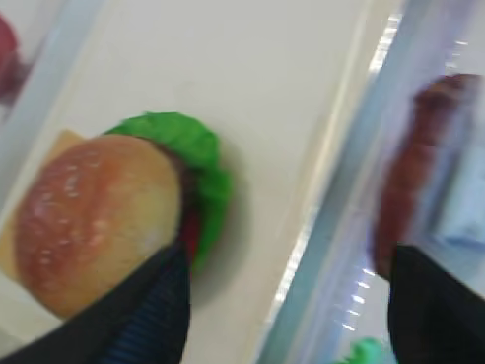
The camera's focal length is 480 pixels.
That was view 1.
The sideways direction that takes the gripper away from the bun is right.
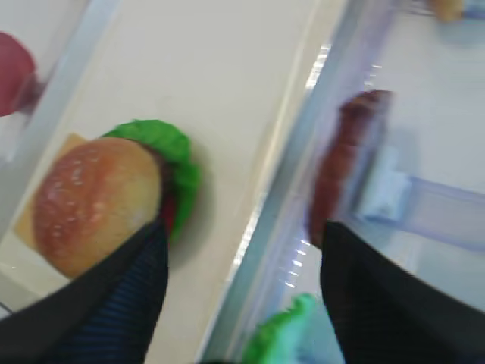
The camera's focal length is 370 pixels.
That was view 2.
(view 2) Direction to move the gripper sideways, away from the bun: right.
